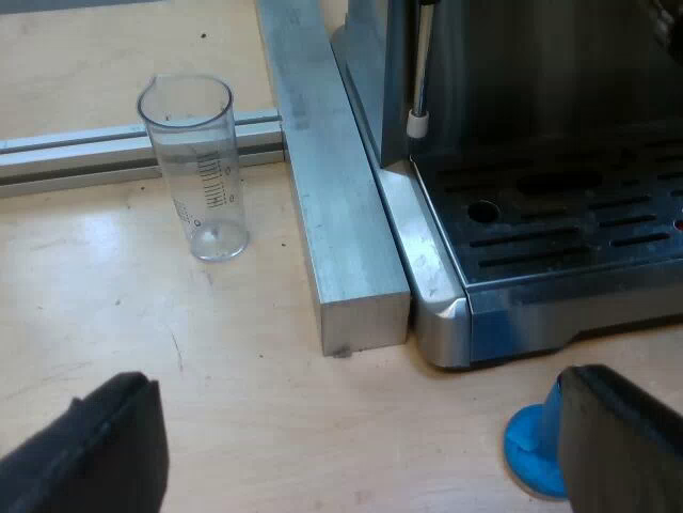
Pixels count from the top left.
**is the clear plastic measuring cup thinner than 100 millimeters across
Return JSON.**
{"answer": true}

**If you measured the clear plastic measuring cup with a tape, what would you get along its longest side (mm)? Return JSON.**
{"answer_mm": 117}

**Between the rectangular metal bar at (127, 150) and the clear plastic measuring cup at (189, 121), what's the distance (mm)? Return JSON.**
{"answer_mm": 93}

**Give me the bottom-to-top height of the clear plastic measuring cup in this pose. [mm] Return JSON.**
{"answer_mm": 114}

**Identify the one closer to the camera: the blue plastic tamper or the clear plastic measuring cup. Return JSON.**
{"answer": "blue plastic tamper"}

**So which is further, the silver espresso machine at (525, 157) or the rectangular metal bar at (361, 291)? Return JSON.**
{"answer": "silver espresso machine"}

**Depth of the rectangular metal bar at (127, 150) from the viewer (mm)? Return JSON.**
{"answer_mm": 465}

